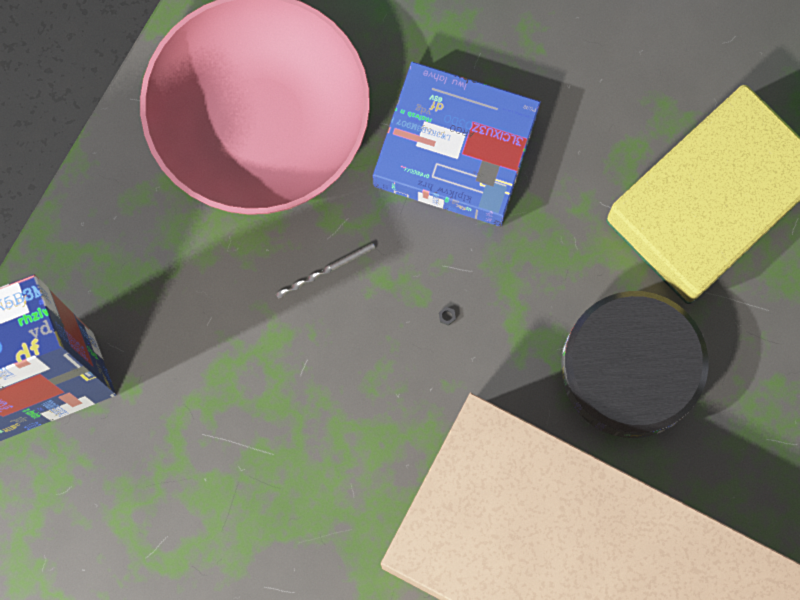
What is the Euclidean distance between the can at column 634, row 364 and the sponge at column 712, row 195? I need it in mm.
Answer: 113
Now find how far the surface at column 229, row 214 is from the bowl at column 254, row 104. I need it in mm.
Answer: 71
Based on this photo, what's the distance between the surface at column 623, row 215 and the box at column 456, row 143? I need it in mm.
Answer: 110
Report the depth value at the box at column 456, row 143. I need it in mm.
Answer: 1106
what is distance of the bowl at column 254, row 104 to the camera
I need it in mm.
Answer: 1137
